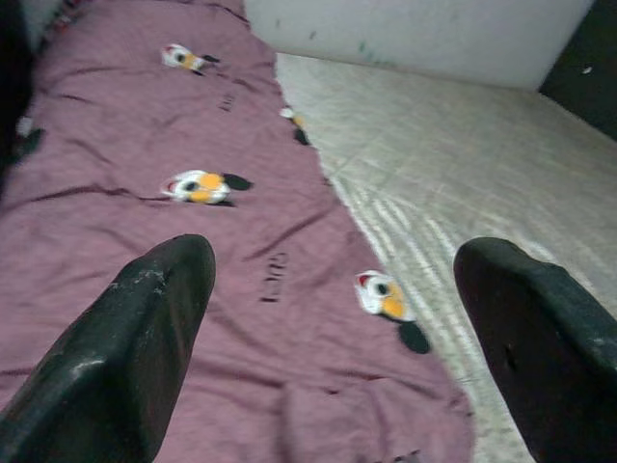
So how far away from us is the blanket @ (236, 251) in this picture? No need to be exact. about 519 mm
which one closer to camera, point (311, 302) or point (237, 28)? point (311, 302)
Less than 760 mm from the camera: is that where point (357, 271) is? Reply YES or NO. YES
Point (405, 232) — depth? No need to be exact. about 679 mm
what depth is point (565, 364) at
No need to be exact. about 60 mm
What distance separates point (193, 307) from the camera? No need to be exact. about 88 mm
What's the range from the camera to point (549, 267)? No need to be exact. about 72 mm
